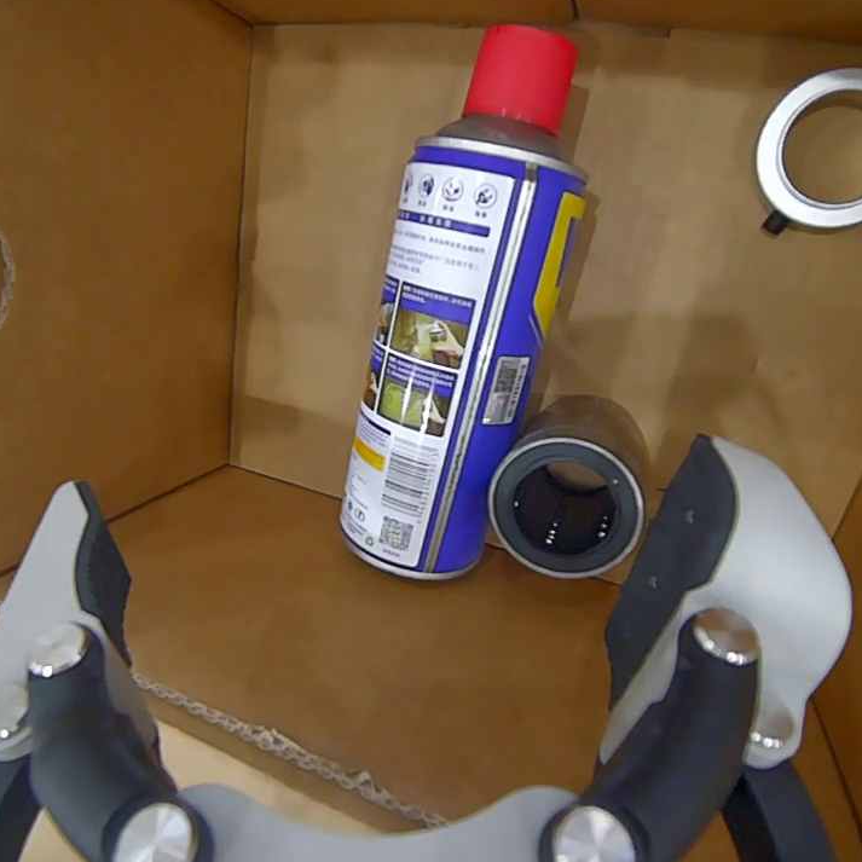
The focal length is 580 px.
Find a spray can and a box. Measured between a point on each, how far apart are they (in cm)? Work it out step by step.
Spray can: at (466, 342), depth ≈ 19.4 cm
Box: at (68, 198), depth ≈ 19.3 cm
Difference across the image ≈ 14.4 cm
Depth difference = 19.4 - 19.3 = 0.1 cm
Distance = √(difference across the image² + depth difference²) = √(14.4² + 0.1²) = 14.4 cm
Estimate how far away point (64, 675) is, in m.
0.076
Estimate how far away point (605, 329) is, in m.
0.232
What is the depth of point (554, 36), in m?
0.174
